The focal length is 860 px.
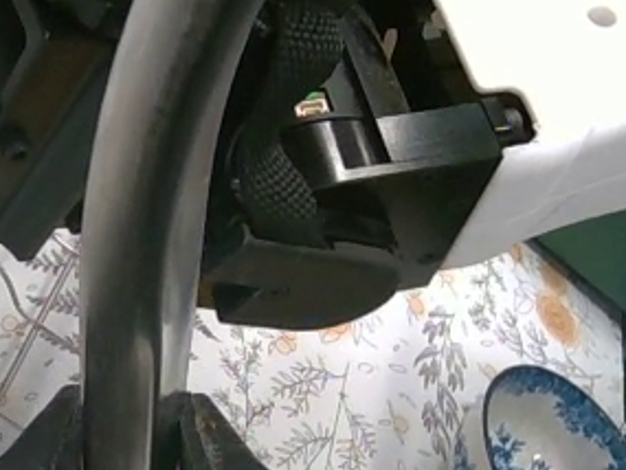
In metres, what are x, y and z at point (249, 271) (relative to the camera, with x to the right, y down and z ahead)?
(-0.013, 0.007, 0.174)

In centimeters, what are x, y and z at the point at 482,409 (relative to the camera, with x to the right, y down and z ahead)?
(7.5, 7.9, 40.6)

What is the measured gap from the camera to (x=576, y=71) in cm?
20.6

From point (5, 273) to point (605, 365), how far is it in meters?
0.433

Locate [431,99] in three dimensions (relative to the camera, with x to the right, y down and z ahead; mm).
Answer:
(25, -29, 199)

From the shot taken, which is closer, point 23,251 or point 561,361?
point 23,251

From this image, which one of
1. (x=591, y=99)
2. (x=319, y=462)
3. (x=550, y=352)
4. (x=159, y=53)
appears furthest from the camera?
(x=550, y=352)

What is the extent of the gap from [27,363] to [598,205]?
211 millimetres

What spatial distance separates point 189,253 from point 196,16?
3.2 cm

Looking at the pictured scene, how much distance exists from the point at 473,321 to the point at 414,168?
38.2 cm

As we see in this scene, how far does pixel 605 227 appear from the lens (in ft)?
2.044

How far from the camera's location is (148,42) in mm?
93

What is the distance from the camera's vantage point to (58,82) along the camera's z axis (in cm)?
13.9

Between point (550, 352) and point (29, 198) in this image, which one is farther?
point (550, 352)

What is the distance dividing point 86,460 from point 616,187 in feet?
0.520

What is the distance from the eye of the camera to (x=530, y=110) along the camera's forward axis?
0.652ft

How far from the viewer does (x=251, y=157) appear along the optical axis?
0.541 feet

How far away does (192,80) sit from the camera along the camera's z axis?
94 mm

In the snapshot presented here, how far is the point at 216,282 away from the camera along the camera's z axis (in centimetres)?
18.2

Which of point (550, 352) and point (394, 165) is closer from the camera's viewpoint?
point (394, 165)

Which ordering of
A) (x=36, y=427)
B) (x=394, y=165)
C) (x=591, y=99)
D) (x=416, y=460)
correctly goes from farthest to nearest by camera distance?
(x=416, y=460)
(x=591, y=99)
(x=394, y=165)
(x=36, y=427)

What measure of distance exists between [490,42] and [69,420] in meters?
0.132

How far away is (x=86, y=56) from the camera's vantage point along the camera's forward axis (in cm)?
13.7
